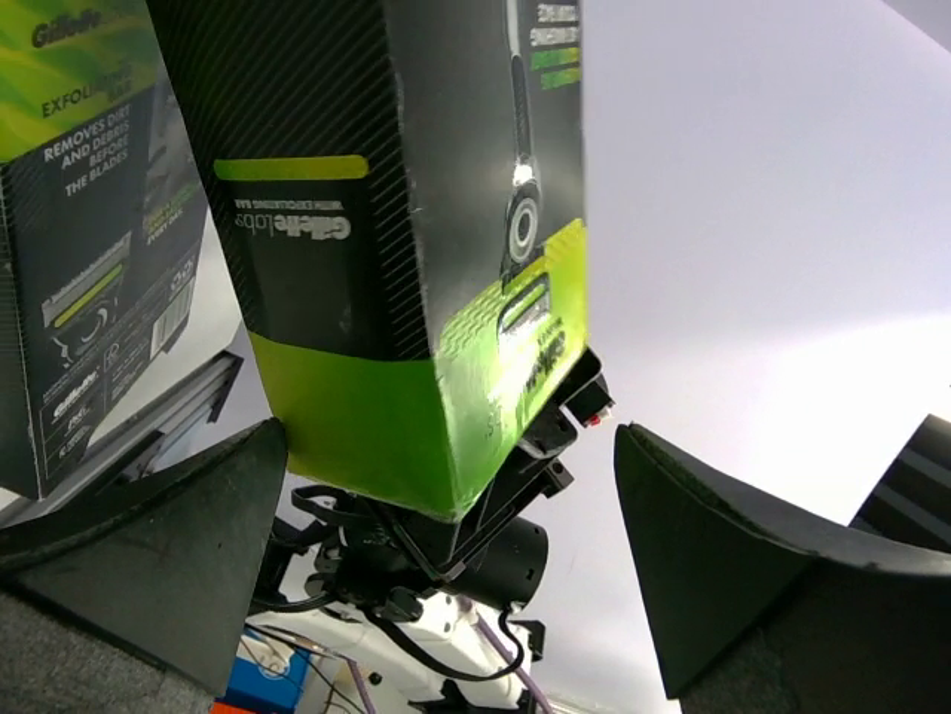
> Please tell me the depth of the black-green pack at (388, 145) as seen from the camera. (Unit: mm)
105
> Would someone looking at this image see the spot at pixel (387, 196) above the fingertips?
yes
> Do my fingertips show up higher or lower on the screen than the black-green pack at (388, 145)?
lower
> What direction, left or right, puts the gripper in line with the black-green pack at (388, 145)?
left
